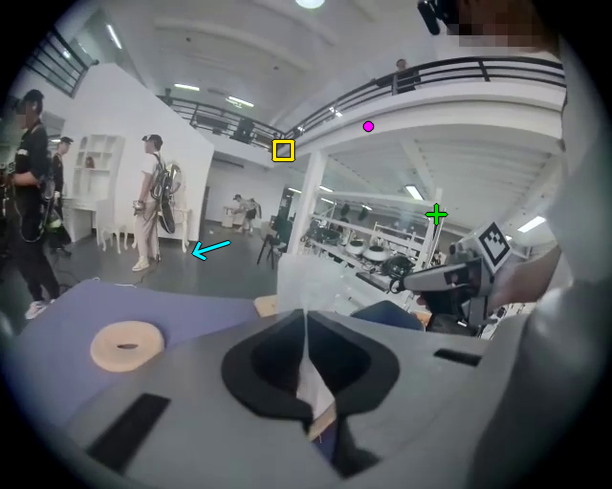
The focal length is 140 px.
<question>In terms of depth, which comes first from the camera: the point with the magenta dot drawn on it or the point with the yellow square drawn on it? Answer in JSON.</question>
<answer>{"estimate": "point with the magenta dot drawn on it"}</answer>
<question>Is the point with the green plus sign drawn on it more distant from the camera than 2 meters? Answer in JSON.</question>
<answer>{"estimate": false}</answer>
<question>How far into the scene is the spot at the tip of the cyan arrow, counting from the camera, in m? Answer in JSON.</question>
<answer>{"estimate_m": 2.3}</answer>
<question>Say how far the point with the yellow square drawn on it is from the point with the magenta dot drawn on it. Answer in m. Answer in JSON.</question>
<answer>{"estimate_m": 2.6}</answer>
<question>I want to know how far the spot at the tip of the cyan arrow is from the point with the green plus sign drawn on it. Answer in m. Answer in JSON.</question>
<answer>{"estimate_m": 3.4}</answer>
